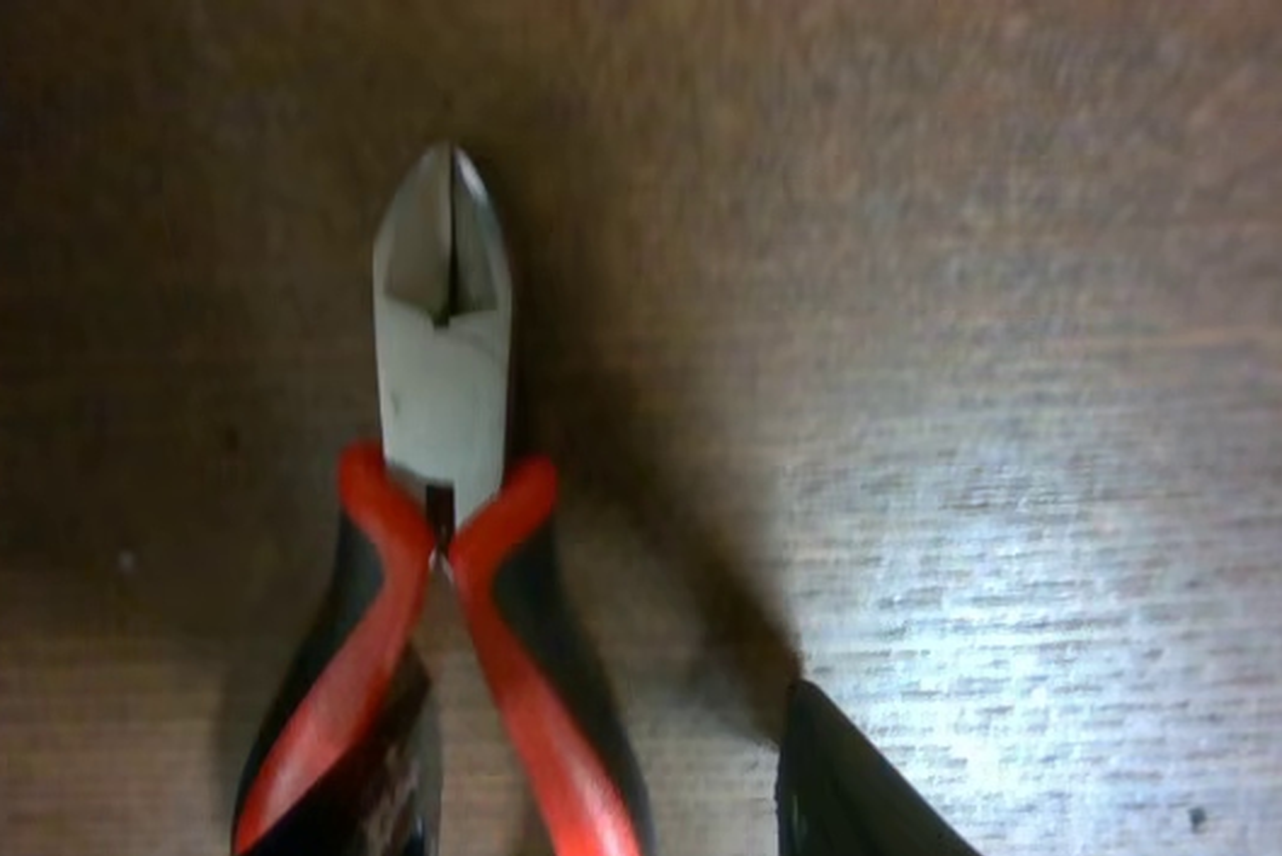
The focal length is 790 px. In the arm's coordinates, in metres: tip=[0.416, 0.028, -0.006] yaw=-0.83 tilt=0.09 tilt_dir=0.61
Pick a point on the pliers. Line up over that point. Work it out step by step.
Pliers: at (442, 510)
Going straight down, the gripper lands at: (618, 722)
Error right in the picture ≈ -0.020 m
Error up in the picture ≈ 0.029 m
Picture right, in the arm's axes = (cos(yaw), sin(yaw)) = (cos(-0.83), sin(-0.83)) = (0.675, -0.738)
Picture up, in the arm's axes = (-sin(yaw), cos(yaw)) = (0.738, 0.675)
Move = error right × picture right + error up × picture up = -0.020 × (0.675, -0.738) + 0.029 × (0.738, 0.675) = (0.008, 0.034) m
New position = tip + move = (0.416, 0.028) + (0.008, 0.034) = (0.424, 0.062) m
Length of the move = √(0.008² + 0.034²) = 0.035 m
Lined up before moving (within 0.02 m)? 0.035 ≥ 0.02, so no
